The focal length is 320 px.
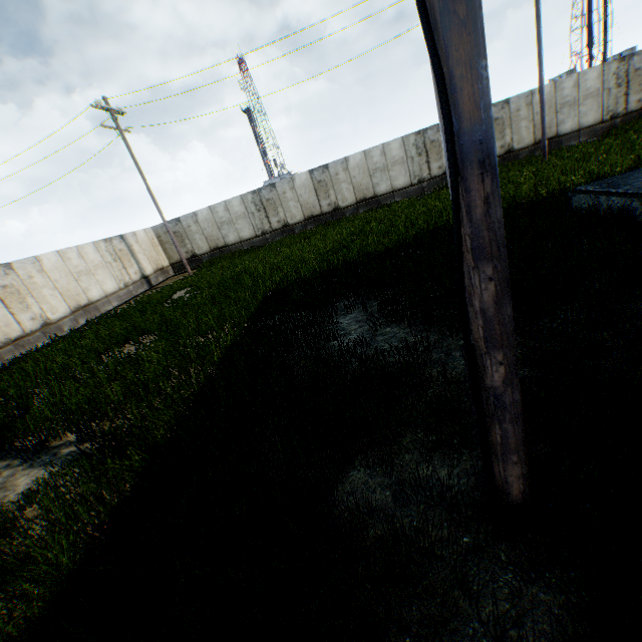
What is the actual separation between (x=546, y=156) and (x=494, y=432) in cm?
1922

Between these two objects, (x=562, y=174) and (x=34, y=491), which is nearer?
(x=34, y=491)

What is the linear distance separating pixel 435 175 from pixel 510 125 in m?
4.76

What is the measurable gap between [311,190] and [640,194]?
17899mm

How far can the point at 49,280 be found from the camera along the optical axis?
14.9 metres

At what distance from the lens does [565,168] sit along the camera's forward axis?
41.2 feet

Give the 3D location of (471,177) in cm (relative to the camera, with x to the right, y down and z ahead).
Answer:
(67, -64, 143)

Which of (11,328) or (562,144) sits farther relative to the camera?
(562,144)

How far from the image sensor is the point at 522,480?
213 cm

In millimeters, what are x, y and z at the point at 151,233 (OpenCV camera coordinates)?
(-12144, -6306, 23062)

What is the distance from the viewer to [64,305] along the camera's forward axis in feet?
50.2

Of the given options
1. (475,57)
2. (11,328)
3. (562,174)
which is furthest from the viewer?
(11,328)

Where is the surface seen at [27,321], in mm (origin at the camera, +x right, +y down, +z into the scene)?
(-12361, 21, 13523)

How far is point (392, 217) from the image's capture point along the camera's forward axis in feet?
50.0

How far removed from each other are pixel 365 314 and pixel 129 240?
1997 centimetres

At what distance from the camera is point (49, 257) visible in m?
15.2

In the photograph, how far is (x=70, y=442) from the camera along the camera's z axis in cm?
561

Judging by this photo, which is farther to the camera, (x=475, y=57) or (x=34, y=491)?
(x=34, y=491)

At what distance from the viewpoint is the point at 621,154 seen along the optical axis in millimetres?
11742

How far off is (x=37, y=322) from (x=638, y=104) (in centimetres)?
3303

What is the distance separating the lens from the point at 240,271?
593 inches

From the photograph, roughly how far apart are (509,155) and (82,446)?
2440 cm

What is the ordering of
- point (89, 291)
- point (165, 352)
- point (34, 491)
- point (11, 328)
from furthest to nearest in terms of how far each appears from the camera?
point (89, 291) → point (11, 328) → point (165, 352) → point (34, 491)
